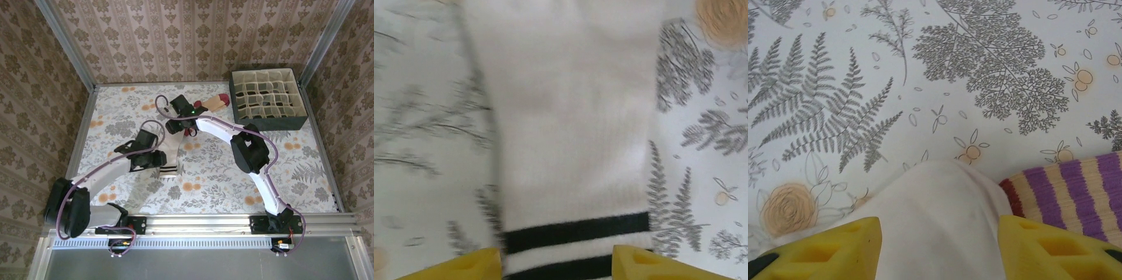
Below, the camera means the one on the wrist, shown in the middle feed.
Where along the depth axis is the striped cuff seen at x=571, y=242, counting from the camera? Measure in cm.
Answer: About 14.8 cm.
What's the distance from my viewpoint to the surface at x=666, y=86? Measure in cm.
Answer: Its depth is about 16.6 cm.
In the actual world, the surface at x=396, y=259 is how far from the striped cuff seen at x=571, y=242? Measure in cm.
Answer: That's roughly 7.6 cm.
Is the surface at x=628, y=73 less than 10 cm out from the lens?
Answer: No.
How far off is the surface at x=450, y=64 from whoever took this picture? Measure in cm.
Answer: Approximately 13.1 cm.
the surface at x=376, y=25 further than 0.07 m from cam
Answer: Yes.
